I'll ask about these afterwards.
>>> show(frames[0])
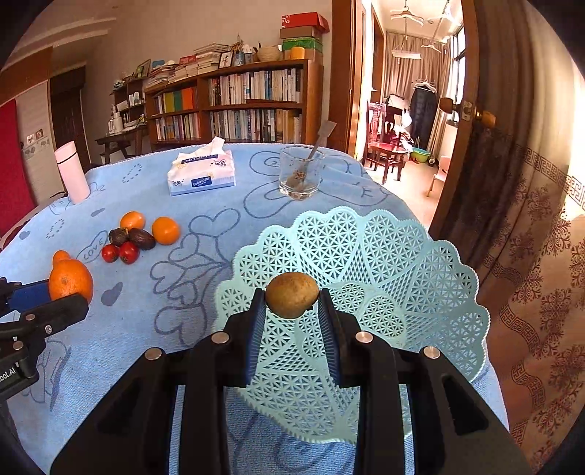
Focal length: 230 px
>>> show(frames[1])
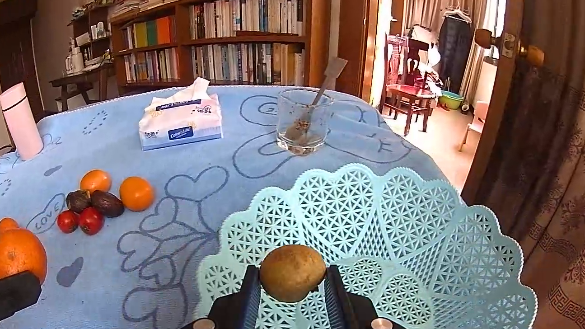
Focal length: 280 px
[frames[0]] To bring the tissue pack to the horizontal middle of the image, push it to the right.
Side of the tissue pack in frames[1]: left.
